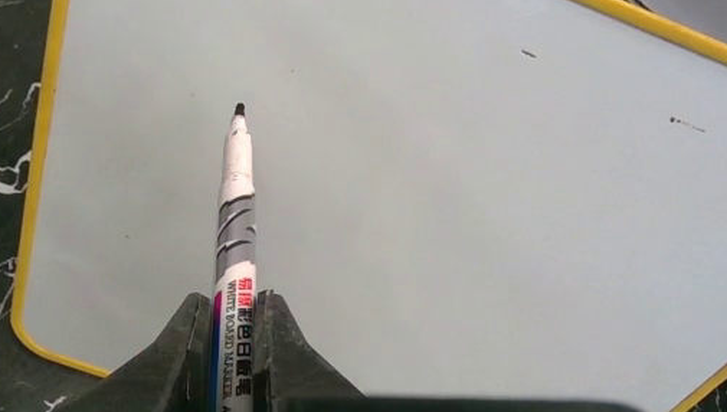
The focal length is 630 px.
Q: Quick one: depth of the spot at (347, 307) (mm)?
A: approx. 310 millimetres
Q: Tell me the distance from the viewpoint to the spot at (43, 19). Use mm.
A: approx. 409 millimetres
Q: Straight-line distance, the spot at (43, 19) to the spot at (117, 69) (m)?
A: approx. 0.226 metres
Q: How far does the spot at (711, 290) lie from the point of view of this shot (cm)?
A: approx. 30.3 centimetres
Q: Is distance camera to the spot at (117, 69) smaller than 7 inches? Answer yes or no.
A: no
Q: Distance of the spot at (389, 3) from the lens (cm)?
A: approx. 23.0 centimetres
